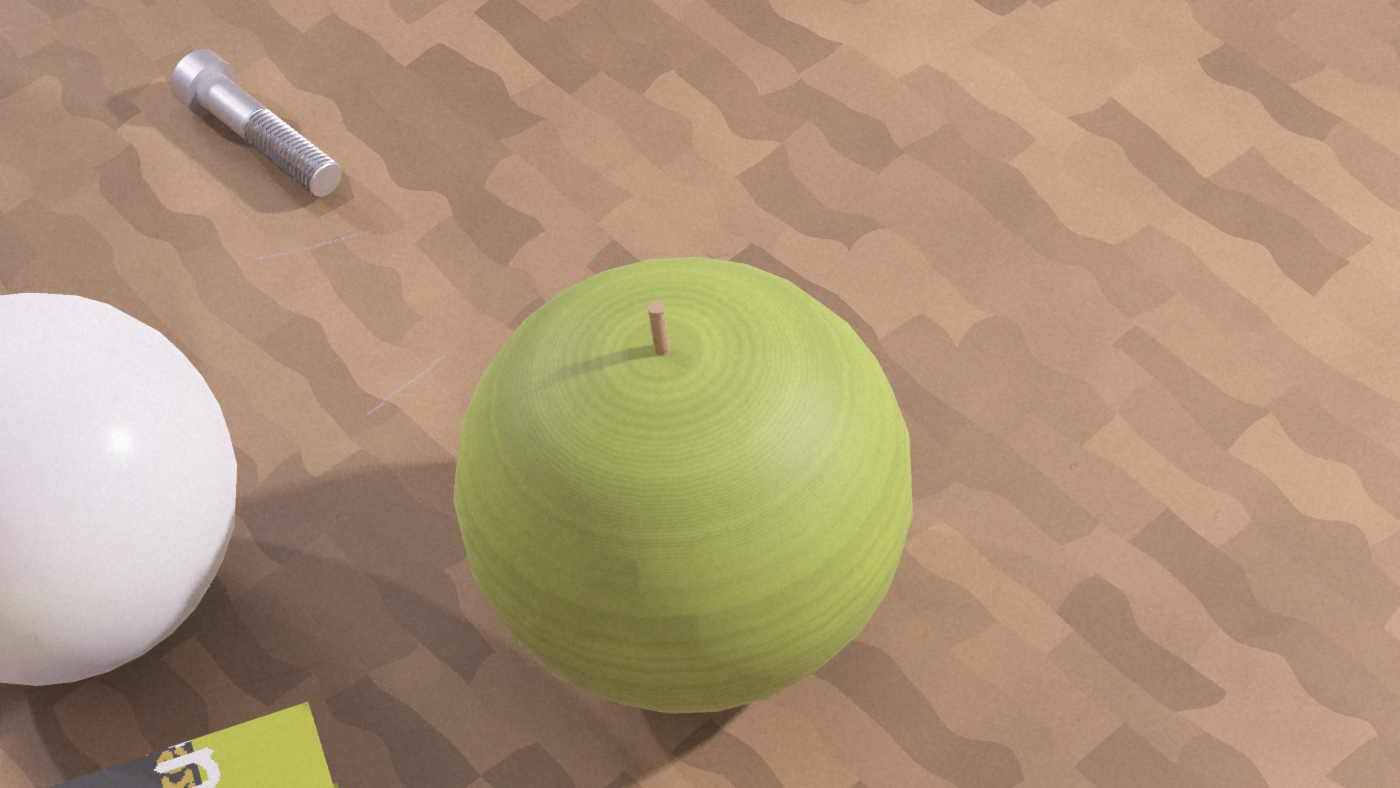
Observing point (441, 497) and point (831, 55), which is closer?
point (441, 497)

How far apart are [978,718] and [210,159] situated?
204 millimetres

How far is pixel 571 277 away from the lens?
0.56m

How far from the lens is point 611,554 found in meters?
0.45

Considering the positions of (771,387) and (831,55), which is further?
(831,55)

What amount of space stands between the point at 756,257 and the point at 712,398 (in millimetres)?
113

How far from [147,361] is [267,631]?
5.9 centimetres

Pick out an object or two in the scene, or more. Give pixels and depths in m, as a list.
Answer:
- bolt (251,120): 0.581 m

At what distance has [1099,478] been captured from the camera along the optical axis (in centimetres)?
51.7

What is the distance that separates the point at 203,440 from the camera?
1.584ft

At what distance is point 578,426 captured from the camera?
1.476 ft

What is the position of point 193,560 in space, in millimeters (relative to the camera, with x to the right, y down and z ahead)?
(-84, 28, 482)

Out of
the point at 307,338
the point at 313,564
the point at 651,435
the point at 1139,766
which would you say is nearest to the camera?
the point at 651,435

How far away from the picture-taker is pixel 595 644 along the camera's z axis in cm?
45.5

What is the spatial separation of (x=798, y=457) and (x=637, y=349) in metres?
0.03

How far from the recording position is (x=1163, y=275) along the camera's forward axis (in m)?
0.55

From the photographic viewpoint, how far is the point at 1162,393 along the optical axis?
528 mm

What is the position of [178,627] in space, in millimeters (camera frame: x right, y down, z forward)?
(-93, 41, 515)
